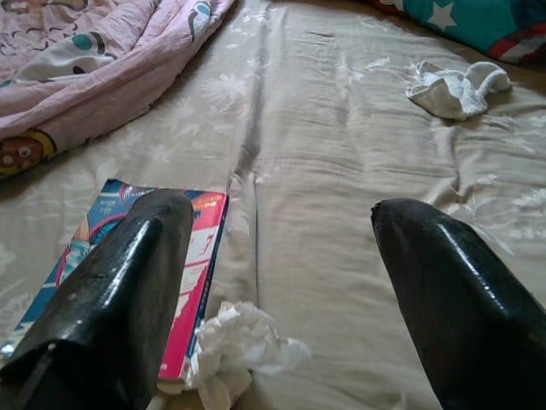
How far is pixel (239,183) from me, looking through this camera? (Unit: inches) About 17.3 inches from the camera.
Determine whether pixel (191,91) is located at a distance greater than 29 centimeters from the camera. Yes.
